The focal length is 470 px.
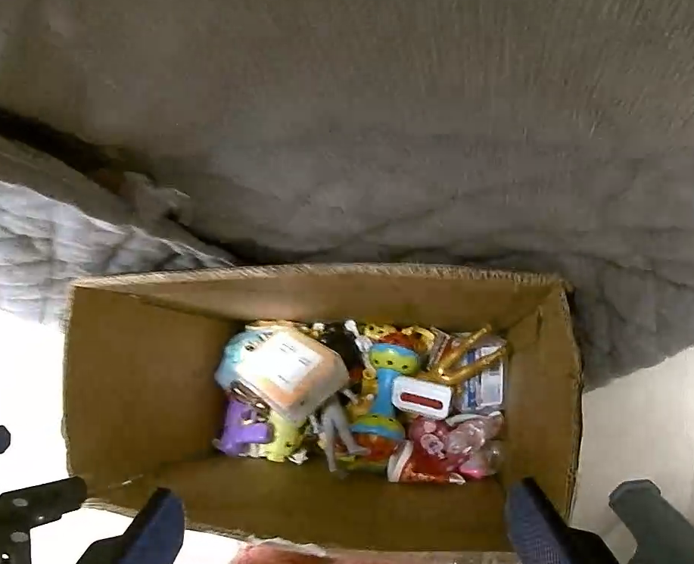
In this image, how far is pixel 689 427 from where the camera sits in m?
0.541

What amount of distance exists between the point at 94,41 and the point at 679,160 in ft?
0.553

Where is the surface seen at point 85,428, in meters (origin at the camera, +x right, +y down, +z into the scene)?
(-0.228, 0.118, 0.343)

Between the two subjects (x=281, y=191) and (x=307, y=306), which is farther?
(x=307, y=306)

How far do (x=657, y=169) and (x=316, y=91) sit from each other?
0.110m

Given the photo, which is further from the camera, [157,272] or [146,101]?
[157,272]

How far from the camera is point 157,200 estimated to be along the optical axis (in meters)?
0.204

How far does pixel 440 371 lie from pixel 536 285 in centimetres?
24.0

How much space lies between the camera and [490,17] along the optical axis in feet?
0.282

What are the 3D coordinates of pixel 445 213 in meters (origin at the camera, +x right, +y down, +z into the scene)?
(0.045, -0.033, 0.213)

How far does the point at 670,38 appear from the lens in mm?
72

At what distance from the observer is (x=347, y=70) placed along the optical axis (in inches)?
4.50

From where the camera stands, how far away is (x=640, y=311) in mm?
244

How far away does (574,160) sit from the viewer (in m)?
0.141

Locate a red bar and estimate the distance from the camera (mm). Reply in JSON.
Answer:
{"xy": [421, 400], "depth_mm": 496}

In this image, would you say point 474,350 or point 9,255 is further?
point 474,350

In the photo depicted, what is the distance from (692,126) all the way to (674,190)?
42mm

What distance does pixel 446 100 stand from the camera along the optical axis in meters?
0.123
